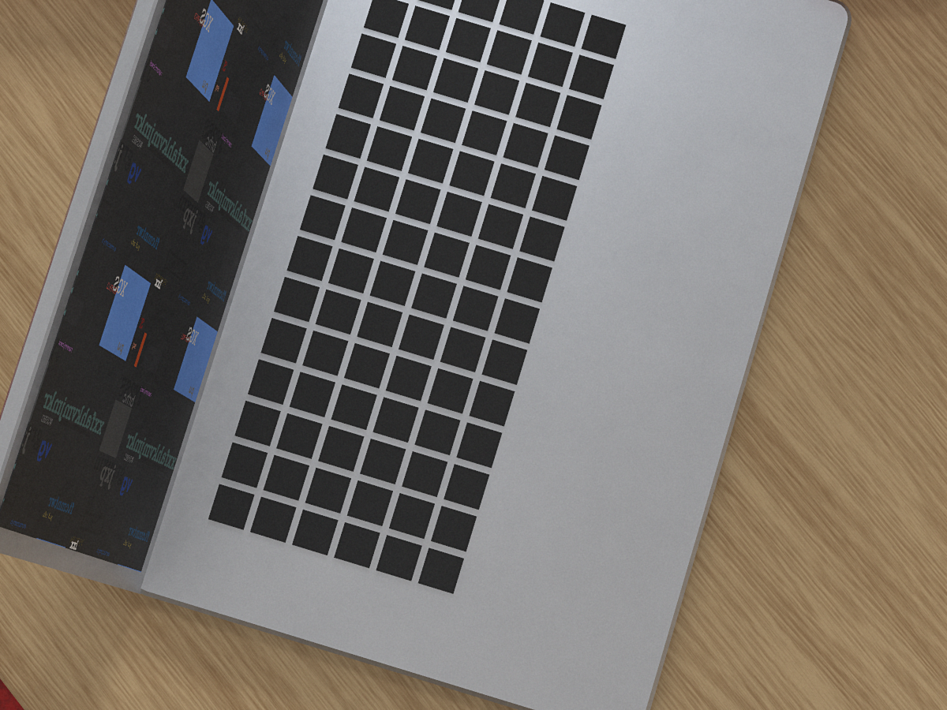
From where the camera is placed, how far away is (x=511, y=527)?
1.146 m

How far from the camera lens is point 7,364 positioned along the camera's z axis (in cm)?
116.4

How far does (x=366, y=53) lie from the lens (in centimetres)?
116.9

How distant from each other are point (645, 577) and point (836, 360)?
129 mm

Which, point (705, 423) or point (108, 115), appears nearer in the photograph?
point (108, 115)

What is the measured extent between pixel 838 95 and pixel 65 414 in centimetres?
39.6

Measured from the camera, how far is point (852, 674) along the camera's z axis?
1.151 m

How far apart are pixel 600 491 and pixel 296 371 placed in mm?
142

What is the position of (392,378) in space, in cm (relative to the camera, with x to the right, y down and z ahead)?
(-3.5, 1.0, 115.2)

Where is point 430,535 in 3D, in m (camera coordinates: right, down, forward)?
(-0.019, 0.078, 1.145)

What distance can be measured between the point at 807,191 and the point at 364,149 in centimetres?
19.8

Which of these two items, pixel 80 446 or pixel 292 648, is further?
pixel 292 648

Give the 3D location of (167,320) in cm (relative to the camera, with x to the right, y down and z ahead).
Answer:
(-12.4, -1.4, 107.5)

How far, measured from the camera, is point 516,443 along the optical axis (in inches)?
45.27

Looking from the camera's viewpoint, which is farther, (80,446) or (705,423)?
(705,423)

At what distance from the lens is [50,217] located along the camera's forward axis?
1172mm

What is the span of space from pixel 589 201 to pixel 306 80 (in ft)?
0.446

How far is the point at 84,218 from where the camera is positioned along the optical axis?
0.953 m

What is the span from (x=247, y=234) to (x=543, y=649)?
22.1 centimetres

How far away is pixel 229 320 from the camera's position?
1155 mm

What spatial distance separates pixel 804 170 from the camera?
1166 millimetres
